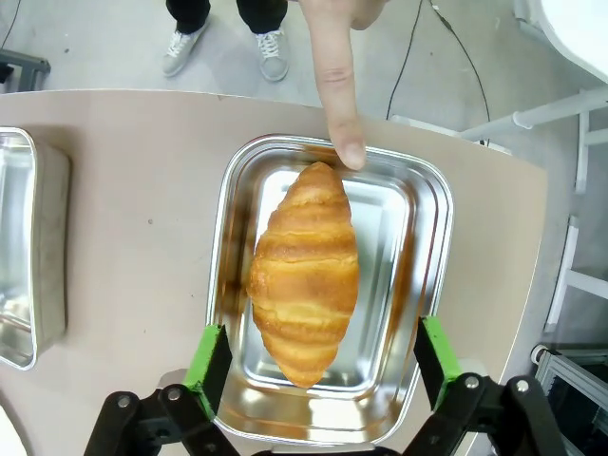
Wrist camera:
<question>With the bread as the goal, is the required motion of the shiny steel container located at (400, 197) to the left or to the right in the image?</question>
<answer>Left</answer>
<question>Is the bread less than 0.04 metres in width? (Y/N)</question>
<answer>N</answer>
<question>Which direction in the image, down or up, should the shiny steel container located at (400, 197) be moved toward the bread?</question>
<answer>Down</answer>
